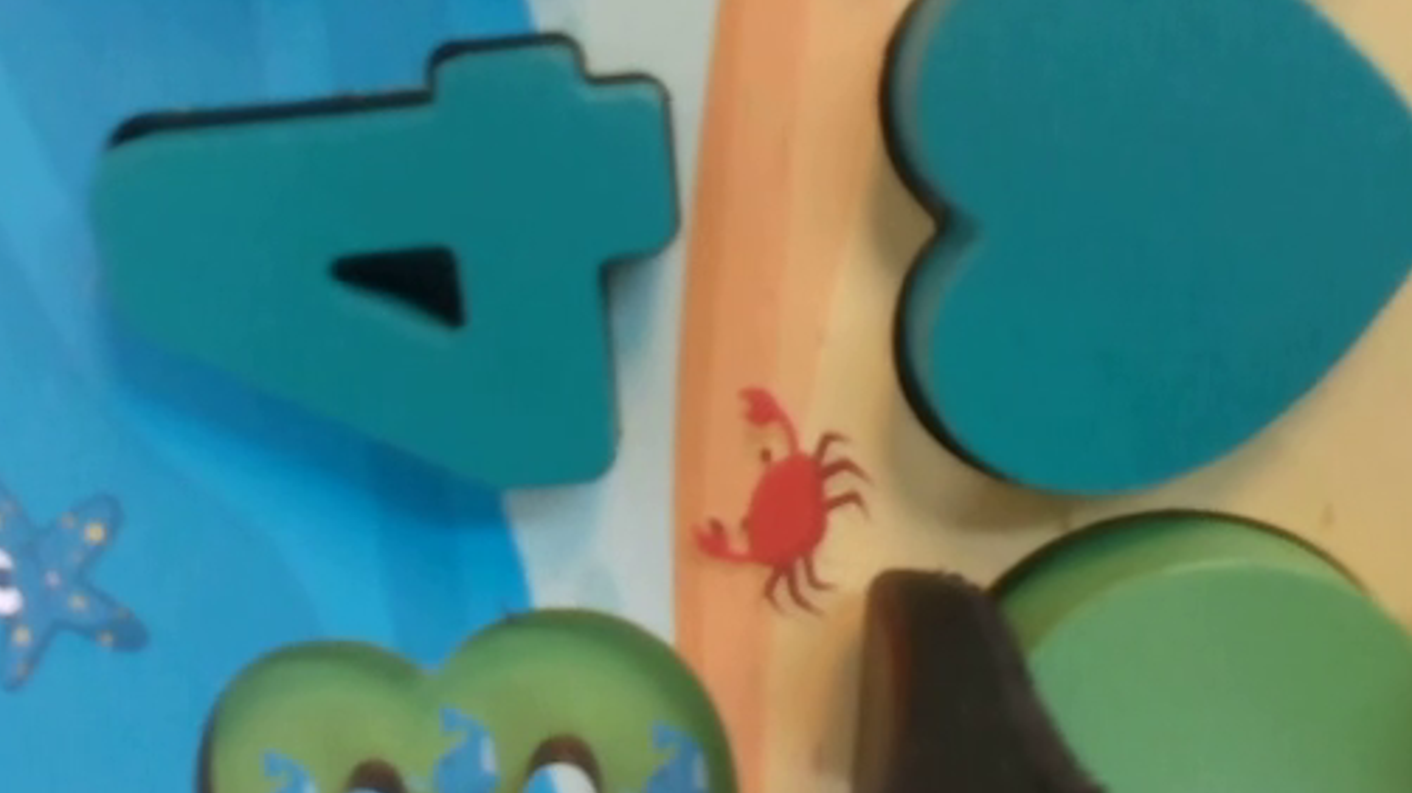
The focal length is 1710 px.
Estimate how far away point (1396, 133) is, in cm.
10.9
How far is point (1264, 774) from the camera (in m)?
0.118
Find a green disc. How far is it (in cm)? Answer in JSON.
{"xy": [1241, 763], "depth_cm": 11.8}
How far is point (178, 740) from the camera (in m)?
0.131
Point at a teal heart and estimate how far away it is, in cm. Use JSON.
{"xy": [1143, 201], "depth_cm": 11.1}
